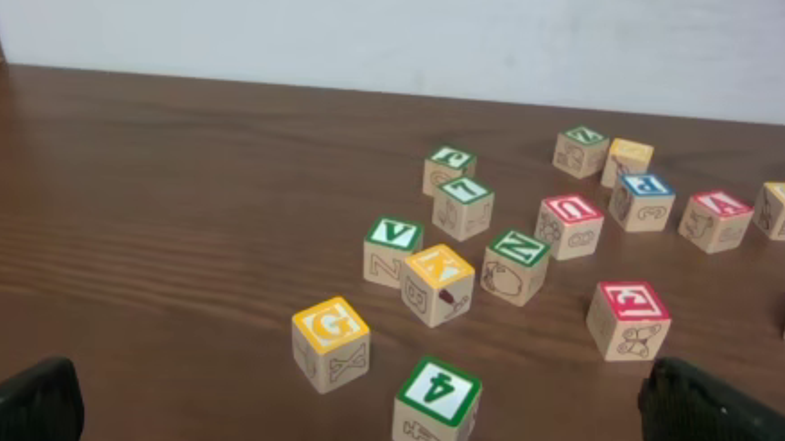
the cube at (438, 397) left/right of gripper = right
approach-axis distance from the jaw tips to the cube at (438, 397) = 4.7 in
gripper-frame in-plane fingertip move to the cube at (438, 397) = right 1.4 in and down 4.9 in
